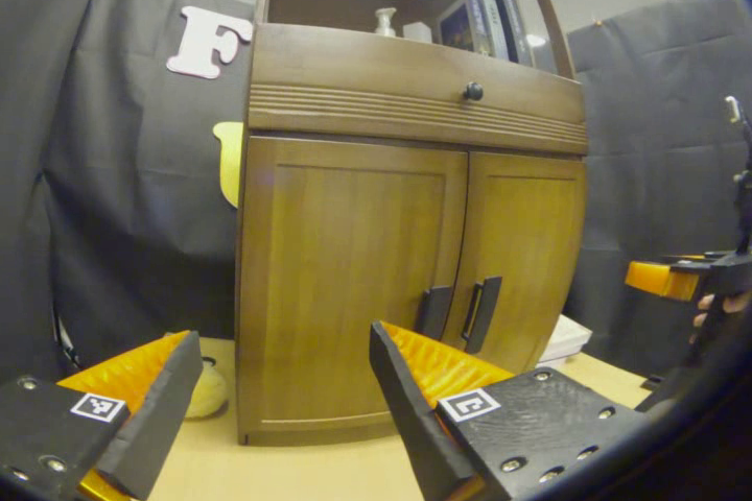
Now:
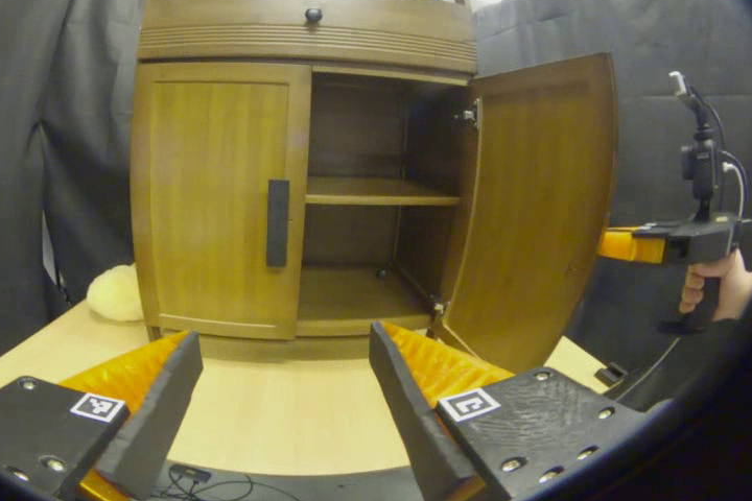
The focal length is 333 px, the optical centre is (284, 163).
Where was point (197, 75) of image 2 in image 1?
[338, 157]
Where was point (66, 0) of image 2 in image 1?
[76, 21]
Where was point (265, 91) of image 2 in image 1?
[420, 183]
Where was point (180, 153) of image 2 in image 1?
[313, 258]
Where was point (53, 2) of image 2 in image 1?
[67, 25]
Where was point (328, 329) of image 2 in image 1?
hidden
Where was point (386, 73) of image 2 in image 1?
[517, 157]
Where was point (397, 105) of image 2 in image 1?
hidden
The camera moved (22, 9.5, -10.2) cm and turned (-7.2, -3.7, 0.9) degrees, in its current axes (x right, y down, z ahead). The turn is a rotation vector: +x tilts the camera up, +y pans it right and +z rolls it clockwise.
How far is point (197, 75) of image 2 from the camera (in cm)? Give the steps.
Same point in image 1: (338, 157)
Lens distortion: too large to triangulate
Depth by eye ≈ 48.1 cm
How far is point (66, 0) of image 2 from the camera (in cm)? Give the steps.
Same point in image 1: (76, 21)
Lens distortion: too large to triangulate
Depth by eye ≈ 95.5 cm
